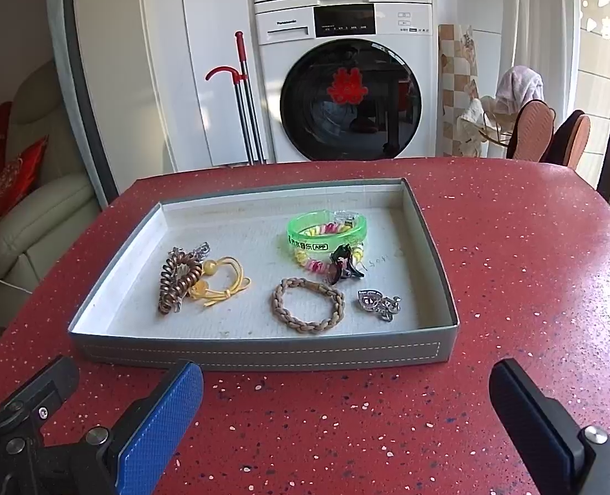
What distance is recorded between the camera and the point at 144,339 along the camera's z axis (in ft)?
0.680

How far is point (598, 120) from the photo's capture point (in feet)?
3.208

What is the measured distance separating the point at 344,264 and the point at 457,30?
3.804 ft

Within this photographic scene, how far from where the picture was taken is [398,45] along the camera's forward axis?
962 millimetres

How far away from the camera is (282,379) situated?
8.34 inches

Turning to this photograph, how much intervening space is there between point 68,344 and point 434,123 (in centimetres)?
123.8

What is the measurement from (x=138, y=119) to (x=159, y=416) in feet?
3.481

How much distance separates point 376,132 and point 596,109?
38.63 inches

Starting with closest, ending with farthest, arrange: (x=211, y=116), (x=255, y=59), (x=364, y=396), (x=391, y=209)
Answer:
(x=364, y=396) < (x=391, y=209) < (x=255, y=59) < (x=211, y=116)

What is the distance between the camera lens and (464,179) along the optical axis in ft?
1.348

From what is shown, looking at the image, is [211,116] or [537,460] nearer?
[537,460]

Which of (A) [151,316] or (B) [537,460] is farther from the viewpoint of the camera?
(A) [151,316]

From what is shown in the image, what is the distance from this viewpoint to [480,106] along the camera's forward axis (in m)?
0.843

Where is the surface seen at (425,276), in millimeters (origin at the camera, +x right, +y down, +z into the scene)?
(95, 23, 257)

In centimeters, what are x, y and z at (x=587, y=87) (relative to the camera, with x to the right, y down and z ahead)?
(110.0, -68.0, 90.1)

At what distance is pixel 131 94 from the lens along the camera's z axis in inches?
34.02

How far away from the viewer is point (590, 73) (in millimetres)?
860

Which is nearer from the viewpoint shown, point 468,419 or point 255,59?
point 468,419

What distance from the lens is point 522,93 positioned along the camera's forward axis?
0.732 meters

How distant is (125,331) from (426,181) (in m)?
0.384

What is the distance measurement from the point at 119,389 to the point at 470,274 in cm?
30.1

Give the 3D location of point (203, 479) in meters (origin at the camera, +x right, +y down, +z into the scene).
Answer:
(-0.064, 0.132, 0.158)

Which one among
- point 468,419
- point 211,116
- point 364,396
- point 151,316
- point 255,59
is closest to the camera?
point 468,419
